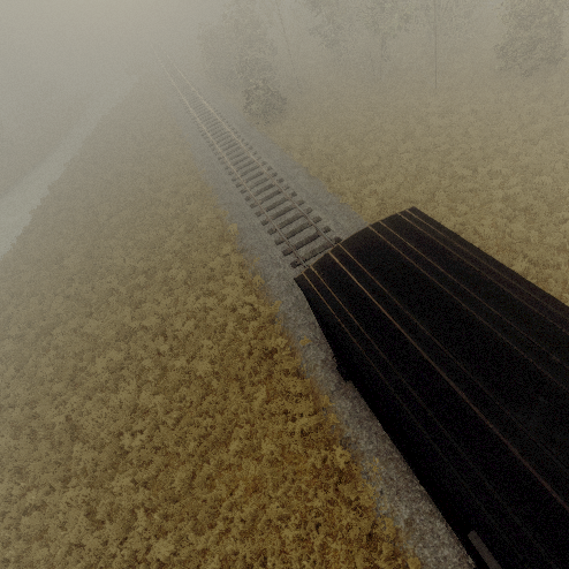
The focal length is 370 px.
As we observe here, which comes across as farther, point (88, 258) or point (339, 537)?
point (88, 258)

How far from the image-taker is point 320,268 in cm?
842

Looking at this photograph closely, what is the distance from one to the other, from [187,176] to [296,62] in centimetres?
1320

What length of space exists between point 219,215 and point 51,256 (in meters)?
12.6

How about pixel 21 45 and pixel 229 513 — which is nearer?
pixel 229 513

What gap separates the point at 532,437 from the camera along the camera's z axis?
16.1 feet

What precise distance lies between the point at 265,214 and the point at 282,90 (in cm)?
1903

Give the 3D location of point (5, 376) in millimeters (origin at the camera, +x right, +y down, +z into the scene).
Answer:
(-13316, 4258, 18628)

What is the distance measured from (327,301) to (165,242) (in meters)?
16.7

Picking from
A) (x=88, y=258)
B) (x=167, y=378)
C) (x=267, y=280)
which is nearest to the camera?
(x=167, y=378)

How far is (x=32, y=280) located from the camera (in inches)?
964

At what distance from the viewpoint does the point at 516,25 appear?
18000mm

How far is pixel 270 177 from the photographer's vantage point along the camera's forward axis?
21659 millimetres

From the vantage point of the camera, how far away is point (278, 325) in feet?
48.5

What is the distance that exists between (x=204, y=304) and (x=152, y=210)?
11.3 meters

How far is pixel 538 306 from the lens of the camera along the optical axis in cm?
612

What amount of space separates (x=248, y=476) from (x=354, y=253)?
24.9ft

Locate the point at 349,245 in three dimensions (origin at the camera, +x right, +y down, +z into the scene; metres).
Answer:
(1.51, -0.92, 8.40)

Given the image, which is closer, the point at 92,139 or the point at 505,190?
the point at 505,190

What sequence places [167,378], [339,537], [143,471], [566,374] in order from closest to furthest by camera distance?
[566,374]
[339,537]
[143,471]
[167,378]

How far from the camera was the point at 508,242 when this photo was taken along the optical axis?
13.4m
